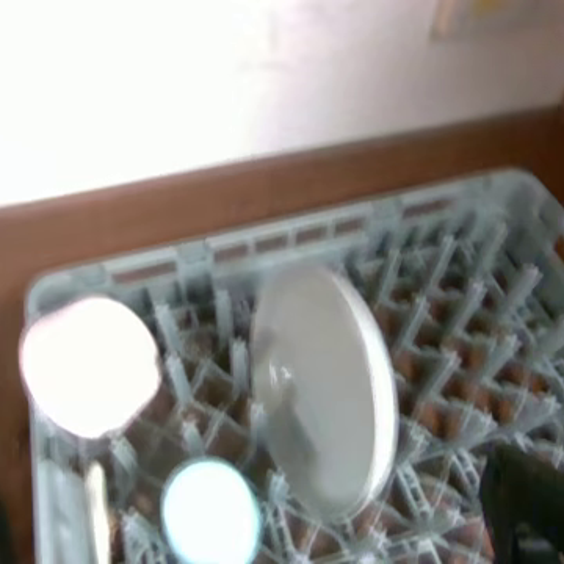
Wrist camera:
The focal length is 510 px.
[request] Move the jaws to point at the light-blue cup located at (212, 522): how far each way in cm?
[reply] Shift it 1.1 cm left and 21.2 cm down.
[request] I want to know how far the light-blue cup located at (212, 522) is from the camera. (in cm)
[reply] The camera is 33.4 cm from the light-blue cup located at (212, 522).
